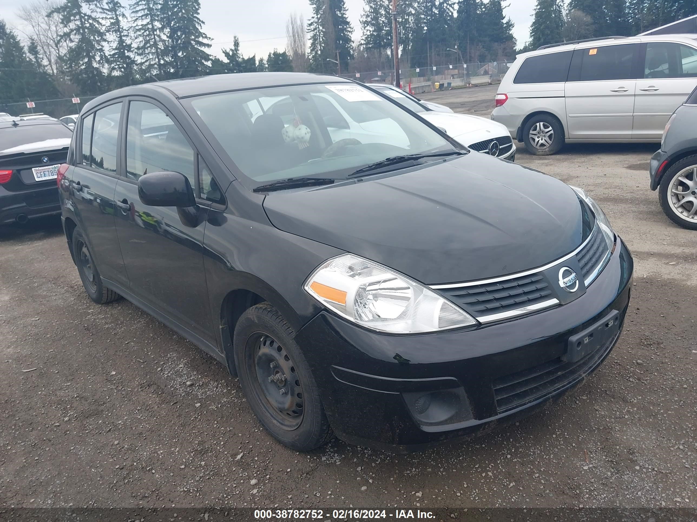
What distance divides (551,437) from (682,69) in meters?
7.91

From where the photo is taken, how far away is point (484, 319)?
2152 mm

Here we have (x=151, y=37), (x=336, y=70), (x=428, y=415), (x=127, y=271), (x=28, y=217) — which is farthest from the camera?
(x=336, y=70)

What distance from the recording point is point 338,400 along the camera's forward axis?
7.52 feet

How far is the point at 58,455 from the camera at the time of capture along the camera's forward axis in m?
2.90

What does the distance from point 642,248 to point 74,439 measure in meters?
4.77

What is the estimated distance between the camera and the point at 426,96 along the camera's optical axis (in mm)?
39688

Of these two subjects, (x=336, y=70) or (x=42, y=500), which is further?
(x=336, y=70)

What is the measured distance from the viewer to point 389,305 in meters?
2.19

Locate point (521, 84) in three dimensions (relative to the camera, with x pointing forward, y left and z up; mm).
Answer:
(9891, -3116, 3189)

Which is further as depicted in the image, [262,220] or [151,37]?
[151,37]

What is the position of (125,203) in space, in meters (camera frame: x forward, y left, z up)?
(3.63, 1.48, 0.38)

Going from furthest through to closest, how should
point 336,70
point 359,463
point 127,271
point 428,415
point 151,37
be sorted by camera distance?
point 336,70 → point 151,37 → point 127,271 → point 359,463 → point 428,415

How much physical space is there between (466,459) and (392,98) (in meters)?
2.75

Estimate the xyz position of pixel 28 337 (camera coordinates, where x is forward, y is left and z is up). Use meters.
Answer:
(4.43, 2.58, -0.62)

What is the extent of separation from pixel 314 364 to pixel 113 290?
8.88 feet

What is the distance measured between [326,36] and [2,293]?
70269 mm

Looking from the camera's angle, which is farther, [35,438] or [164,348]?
[164,348]

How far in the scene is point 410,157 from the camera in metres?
3.34

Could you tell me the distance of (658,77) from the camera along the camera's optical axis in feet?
27.8

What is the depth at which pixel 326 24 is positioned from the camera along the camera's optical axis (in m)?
69.9

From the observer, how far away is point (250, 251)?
2.58 metres

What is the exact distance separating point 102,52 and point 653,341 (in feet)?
192
